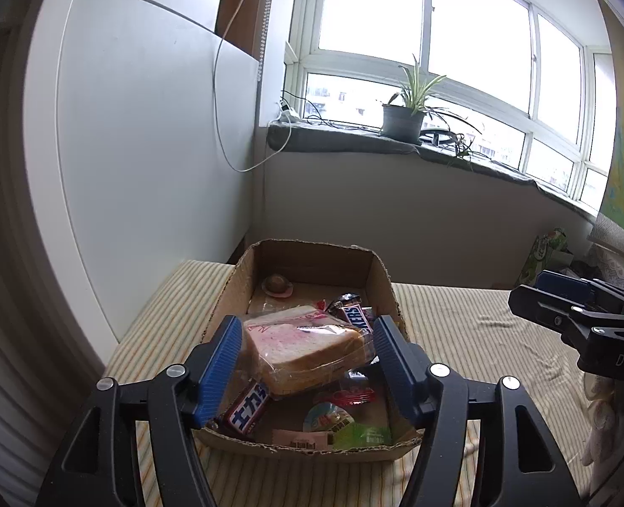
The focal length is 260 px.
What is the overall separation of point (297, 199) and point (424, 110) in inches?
19.50

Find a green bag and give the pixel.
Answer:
(546, 253)

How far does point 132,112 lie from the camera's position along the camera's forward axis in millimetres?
200

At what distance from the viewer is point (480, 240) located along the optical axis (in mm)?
776

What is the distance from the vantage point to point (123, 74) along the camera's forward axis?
0.16m

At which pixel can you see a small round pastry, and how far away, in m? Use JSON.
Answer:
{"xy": [277, 286], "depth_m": 0.327}

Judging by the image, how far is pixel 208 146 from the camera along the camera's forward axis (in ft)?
1.36

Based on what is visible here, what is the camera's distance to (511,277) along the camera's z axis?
84.8 centimetres

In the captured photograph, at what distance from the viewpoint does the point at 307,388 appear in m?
0.17

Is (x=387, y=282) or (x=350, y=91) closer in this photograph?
(x=387, y=282)

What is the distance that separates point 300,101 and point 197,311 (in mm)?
1258

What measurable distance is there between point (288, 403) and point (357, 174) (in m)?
0.64

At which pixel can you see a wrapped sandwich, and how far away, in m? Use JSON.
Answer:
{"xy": [309, 347], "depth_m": 0.177}

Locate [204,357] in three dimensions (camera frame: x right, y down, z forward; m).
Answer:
(-0.037, 0.036, 0.078)

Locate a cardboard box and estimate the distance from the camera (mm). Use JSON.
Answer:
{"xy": [386, 282], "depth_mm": 283}

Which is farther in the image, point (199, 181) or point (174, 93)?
point (199, 181)

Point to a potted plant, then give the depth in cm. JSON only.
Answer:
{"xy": [403, 118], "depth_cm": 67.8}

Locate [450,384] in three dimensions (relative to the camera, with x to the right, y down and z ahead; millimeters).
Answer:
(44, 41, 65)

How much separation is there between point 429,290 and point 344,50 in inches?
55.10

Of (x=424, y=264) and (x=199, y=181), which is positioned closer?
(x=199, y=181)

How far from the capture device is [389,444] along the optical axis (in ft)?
0.55

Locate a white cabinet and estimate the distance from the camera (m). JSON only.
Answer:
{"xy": [144, 162], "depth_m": 0.250}

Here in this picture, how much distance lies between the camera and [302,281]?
1.187 feet
